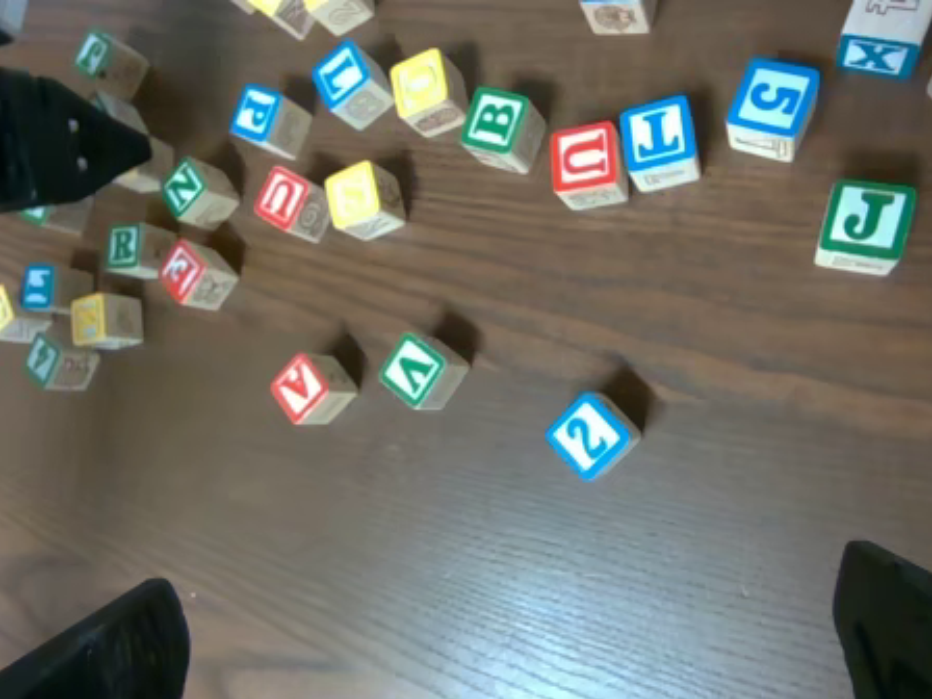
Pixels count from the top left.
### Camera view: the yellow block at column 419, row 73 left or right of the gripper? Reply in plain English.
Relative to the end effector, the yellow block at column 419, row 73 falls on the left.

### Along the hand's up/down axis, how far is the yellow block at column 419, row 73 from the gripper's pointing line, in millimeters? Reply in plain English.
Looking through the wrist camera, the vertical separation between the gripper's forward line and the yellow block at column 419, row 73 is 67 millimetres up.

### After going 400 millimetres forward, am I still short of the yellow block at column 419, row 73? Return a boolean.
False

